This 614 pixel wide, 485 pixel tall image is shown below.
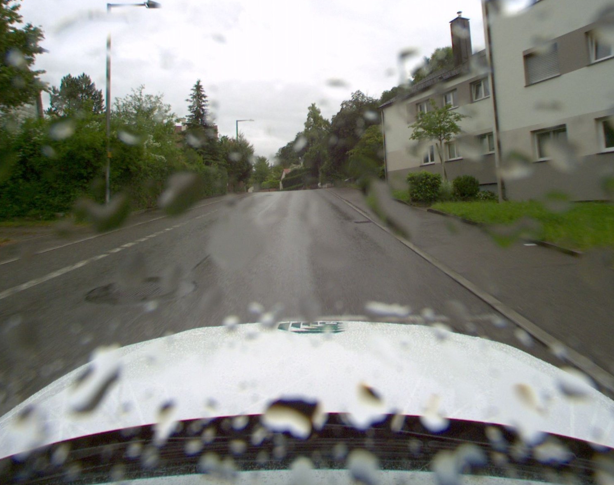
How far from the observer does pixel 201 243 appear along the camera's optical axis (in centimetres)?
933

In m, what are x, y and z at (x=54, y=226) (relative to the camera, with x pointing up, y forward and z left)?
(0.57, 13.11, 8.23)

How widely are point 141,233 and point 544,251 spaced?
32.1 ft

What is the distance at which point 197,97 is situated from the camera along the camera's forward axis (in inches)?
1250

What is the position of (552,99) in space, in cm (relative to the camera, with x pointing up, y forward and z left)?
(475, 1285, -828)

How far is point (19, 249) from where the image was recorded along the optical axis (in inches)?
346

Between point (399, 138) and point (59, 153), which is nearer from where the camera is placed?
point (59, 153)

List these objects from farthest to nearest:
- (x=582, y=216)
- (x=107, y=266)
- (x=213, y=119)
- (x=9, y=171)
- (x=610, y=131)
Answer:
(x=213, y=119) > (x=9, y=171) > (x=610, y=131) > (x=582, y=216) > (x=107, y=266)

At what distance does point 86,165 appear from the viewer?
1406 centimetres

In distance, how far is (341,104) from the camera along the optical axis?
136 feet

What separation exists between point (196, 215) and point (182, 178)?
7.13 m

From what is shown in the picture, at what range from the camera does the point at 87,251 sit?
8.65 m

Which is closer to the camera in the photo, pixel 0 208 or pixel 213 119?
pixel 0 208

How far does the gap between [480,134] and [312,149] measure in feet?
175

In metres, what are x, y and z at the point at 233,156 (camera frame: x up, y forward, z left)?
(8.72, 40.02, 7.50)

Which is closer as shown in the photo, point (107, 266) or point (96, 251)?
point (107, 266)

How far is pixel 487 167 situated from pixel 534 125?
598 cm

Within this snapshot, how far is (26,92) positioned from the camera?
15680mm

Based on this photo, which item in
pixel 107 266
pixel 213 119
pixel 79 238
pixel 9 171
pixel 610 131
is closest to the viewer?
pixel 107 266

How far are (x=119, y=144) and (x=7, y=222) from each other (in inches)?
171

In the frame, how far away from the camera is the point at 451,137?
19701mm

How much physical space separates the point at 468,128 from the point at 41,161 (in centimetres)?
1739

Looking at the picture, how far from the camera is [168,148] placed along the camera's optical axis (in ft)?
64.1
